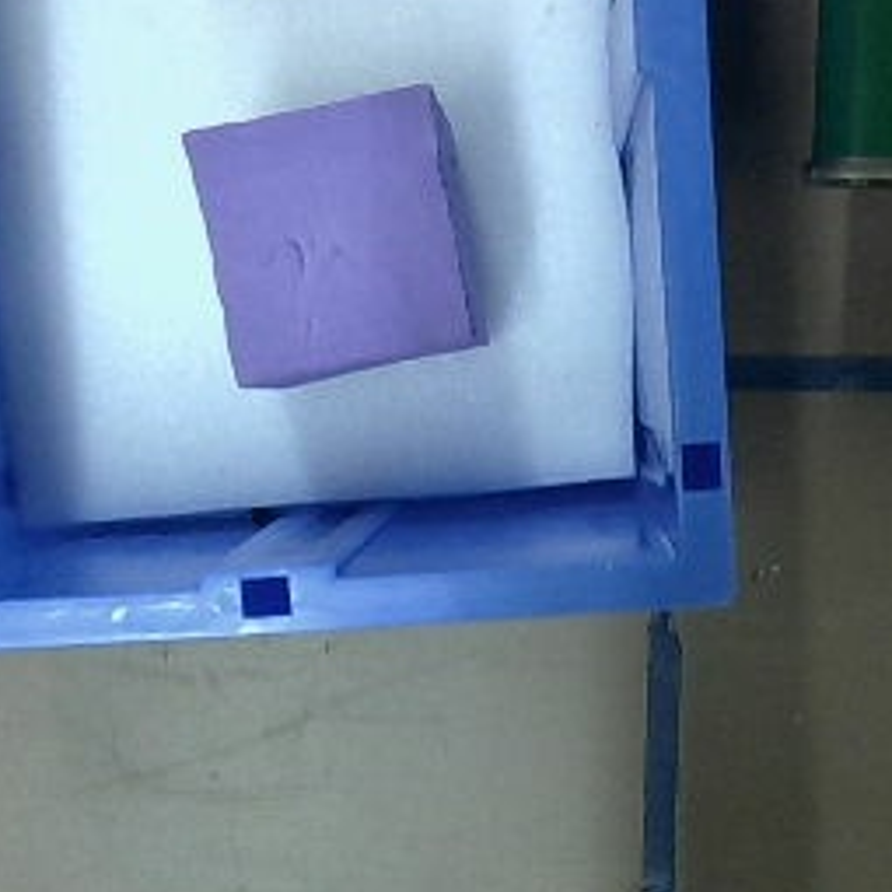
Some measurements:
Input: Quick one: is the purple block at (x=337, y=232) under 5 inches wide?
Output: Yep
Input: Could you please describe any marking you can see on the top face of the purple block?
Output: There are a few small creases or dents near the middle of its top face.
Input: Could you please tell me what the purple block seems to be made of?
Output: It appears to be made of foam.
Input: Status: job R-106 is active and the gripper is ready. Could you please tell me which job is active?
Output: Job R-106.
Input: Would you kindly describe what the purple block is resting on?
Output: It is resting on a white, padded-looking sheet inside a blue bin.
